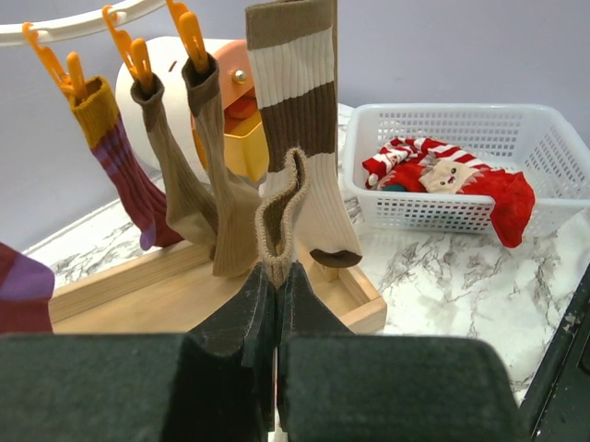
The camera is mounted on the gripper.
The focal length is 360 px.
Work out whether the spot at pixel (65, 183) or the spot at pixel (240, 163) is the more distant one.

the spot at pixel (65, 183)

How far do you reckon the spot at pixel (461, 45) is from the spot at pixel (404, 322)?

53.9 centimeters

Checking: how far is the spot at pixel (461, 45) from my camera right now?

67.7 centimeters

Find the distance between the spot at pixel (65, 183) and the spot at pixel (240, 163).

34.5 centimeters

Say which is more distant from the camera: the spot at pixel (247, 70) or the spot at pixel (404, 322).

the spot at pixel (247, 70)

